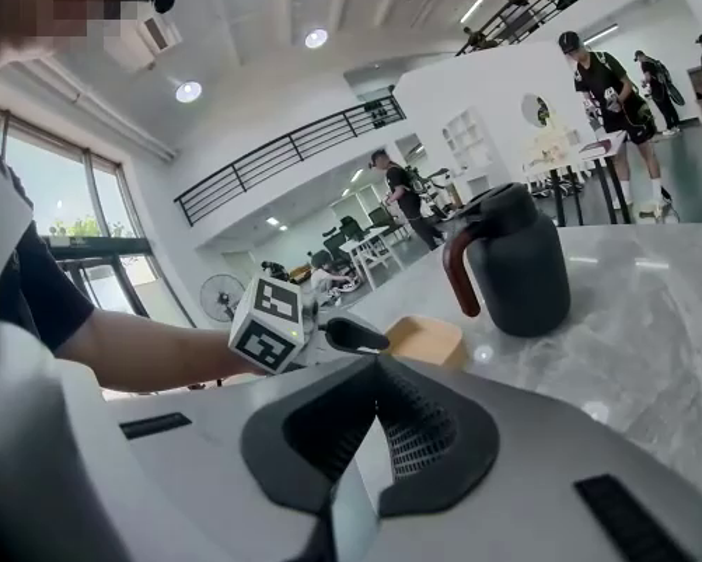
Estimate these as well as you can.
Prompt: depth of the point at (x=264, y=248)
Response: Approximately 8.34m.

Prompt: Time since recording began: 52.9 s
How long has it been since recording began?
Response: 52.9 seconds

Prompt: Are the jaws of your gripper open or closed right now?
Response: The jaws look open, with a gap between them that narrows toward the tips.

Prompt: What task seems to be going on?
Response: Handling items on a table, possibly scooping

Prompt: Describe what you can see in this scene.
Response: A grey marbled table holds a dark jug with a brown handle and a small tan container, and a person's arm reaches in from the left beside a white cube with black square markers. Behind it is a bright, white-walled room with large windows, a black-railed balcony and several people around other tables.

